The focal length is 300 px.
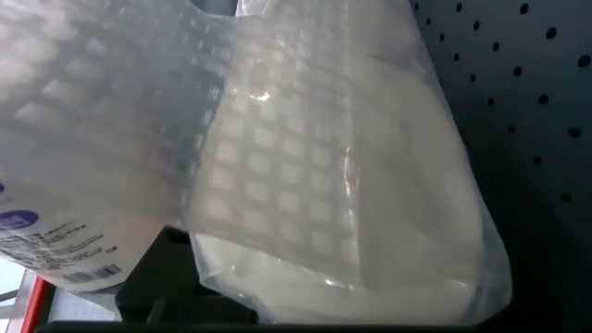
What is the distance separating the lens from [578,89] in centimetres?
13.8

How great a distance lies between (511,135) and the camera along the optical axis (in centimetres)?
17.0

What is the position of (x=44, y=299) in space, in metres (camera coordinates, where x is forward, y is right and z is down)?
(0.190, -0.158, 0.084)

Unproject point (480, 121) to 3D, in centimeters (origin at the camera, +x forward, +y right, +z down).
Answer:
(18.9, 11.6, -2.8)

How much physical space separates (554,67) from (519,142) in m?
0.041

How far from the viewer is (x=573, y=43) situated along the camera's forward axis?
13.7 centimetres

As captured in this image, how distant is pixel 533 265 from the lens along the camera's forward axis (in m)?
0.160

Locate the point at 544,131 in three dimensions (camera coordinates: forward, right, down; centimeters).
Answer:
(15.3, 12.7, -1.8)

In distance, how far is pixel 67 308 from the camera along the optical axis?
0.188 meters

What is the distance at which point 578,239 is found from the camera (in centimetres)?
14.0

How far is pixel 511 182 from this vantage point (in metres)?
0.170

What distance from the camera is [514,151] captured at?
168mm

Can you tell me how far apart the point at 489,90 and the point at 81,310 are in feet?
0.944

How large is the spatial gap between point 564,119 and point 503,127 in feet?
0.104

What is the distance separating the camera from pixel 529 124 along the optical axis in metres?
0.160
